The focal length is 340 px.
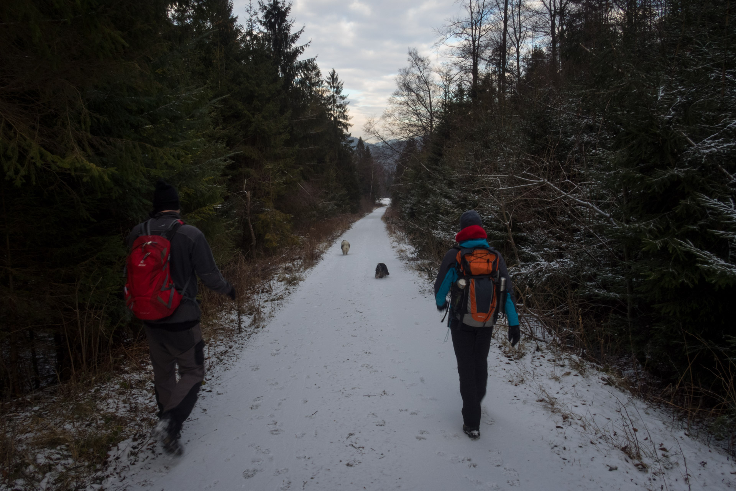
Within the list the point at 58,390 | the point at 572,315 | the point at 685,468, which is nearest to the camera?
the point at 685,468

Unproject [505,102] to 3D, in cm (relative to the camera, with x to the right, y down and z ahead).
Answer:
(428, -446, 1059)

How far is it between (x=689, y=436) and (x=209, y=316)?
22.5ft

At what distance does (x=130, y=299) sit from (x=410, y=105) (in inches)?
737

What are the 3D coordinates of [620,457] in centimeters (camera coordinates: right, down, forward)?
(203, 170, 273)

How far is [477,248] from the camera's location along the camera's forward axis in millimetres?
3041

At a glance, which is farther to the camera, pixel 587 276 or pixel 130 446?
pixel 587 276

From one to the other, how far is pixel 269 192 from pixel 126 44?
10935 mm

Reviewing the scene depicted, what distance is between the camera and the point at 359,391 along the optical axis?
3.88 meters

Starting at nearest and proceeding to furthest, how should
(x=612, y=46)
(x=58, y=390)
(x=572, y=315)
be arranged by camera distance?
(x=58, y=390) < (x=612, y=46) < (x=572, y=315)

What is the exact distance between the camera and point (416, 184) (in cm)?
1767

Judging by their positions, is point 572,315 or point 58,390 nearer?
point 58,390

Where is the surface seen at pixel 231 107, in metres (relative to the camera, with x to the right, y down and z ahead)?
(-5.18, -5.25, 12.85)

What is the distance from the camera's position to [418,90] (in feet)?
61.3

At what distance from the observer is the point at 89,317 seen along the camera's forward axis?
3916 millimetres

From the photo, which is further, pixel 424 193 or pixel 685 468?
pixel 424 193

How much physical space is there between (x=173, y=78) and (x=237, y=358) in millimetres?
4123

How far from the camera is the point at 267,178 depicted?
13539mm

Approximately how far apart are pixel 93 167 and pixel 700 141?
225 inches

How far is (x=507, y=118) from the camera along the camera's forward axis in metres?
9.73

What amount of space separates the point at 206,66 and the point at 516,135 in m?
11.0

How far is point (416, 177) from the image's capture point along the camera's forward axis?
17812 millimetres

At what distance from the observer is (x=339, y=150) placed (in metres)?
35.5
